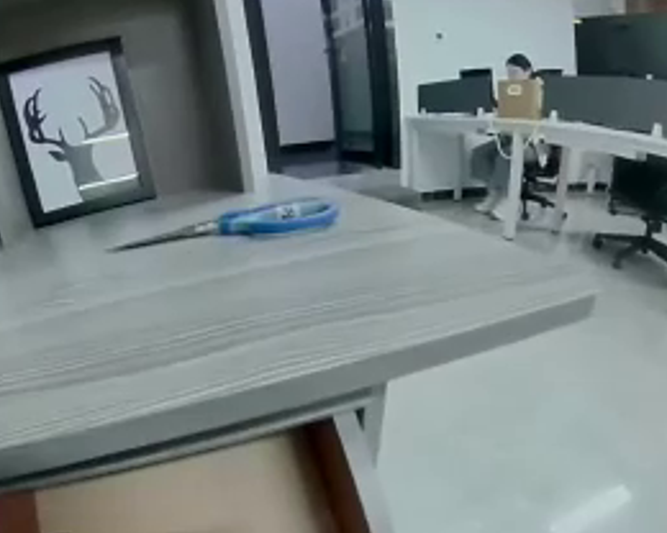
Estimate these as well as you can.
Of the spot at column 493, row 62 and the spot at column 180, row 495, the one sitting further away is the spot at column 493, row 62.
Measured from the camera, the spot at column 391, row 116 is 3477 mm away.
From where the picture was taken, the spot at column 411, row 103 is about 3439 mm away.
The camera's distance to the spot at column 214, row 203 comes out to 360 mm.
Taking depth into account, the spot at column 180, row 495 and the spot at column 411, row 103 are 3683 mm apart.
